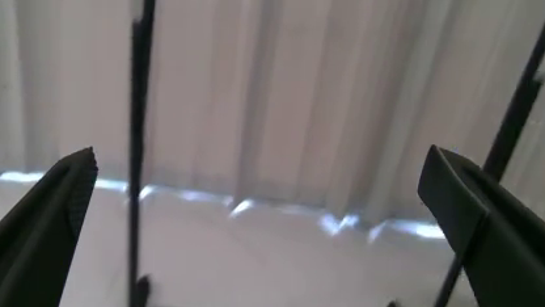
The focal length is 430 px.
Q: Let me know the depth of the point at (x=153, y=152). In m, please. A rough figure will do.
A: 1.61 metres.
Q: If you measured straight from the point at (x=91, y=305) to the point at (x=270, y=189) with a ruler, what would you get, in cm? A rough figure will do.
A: 84 centimetres.
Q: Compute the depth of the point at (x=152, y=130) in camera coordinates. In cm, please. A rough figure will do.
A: 157 centimetres.
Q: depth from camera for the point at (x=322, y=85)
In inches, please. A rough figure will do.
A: 61 inches.
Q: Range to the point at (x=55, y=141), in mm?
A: 1580 millimetres.
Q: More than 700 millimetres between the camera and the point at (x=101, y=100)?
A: Yes.
